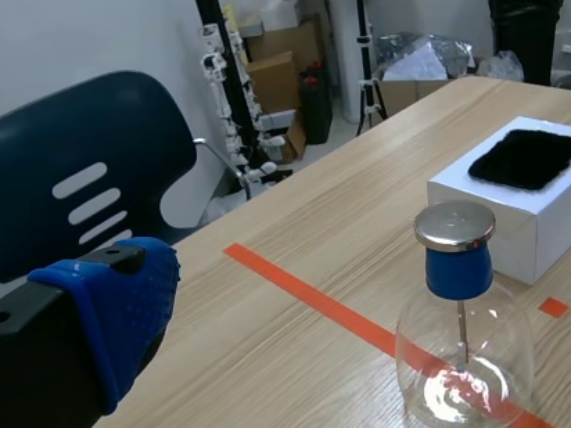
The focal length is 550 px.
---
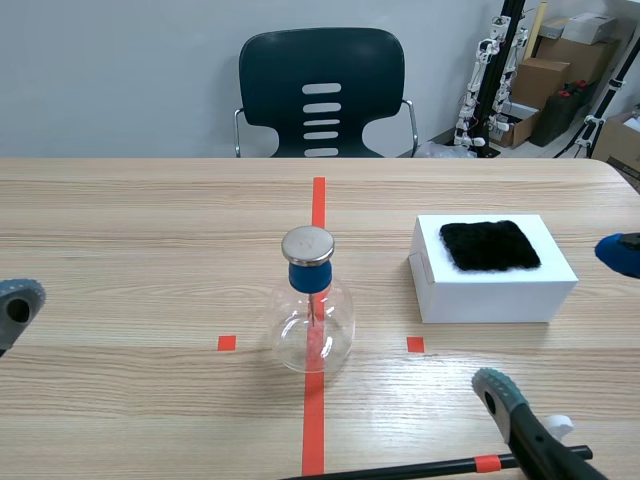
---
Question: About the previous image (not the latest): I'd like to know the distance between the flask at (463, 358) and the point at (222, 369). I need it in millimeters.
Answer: 226 millimetres

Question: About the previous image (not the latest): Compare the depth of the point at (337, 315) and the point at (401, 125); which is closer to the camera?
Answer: the point at (337, 315)

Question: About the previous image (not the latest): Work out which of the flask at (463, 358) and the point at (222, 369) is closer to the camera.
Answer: the flask at (463, 358)

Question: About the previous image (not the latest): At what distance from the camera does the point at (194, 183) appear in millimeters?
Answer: 2182 millimetres

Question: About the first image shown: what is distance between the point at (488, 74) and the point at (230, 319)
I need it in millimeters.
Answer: 2182 millimetres

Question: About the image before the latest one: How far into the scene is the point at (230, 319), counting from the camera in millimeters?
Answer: 524 millimetres

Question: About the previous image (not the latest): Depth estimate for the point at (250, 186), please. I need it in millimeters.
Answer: 2144 millimetres

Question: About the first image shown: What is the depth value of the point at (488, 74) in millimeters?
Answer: 2362 millimetres

